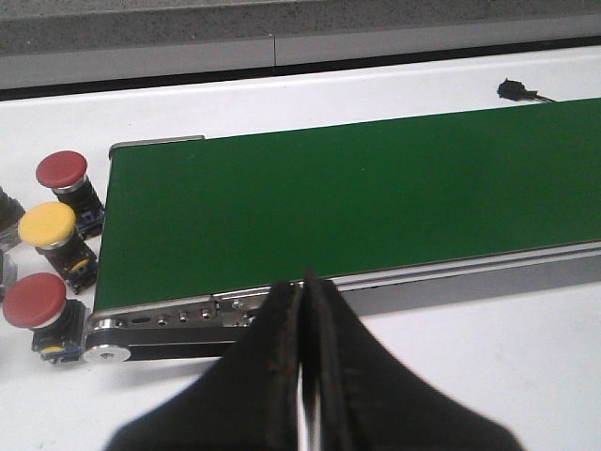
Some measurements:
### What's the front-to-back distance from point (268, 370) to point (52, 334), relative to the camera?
240 mm

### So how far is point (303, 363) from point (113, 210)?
283 mm

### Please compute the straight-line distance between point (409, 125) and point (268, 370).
366 mm

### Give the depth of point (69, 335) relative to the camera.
322 mm

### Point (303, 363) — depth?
109 mm

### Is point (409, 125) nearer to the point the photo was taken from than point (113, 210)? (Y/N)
N

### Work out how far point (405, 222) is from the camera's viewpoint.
347 mm

